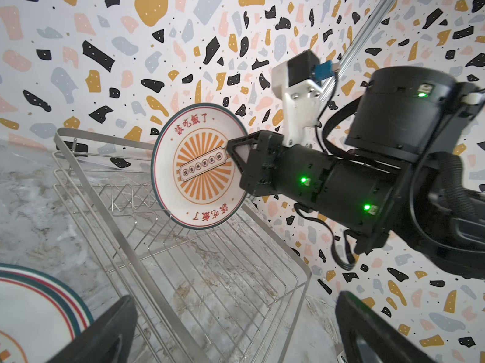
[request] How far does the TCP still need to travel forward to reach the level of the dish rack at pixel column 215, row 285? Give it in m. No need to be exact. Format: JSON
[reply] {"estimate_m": 0.22}
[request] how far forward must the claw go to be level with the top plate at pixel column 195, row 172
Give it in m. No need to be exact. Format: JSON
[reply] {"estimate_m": 0.24}
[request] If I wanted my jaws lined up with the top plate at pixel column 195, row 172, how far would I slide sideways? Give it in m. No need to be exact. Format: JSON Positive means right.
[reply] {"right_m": -0.06}
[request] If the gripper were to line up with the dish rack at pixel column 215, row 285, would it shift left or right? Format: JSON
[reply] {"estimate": "left"}
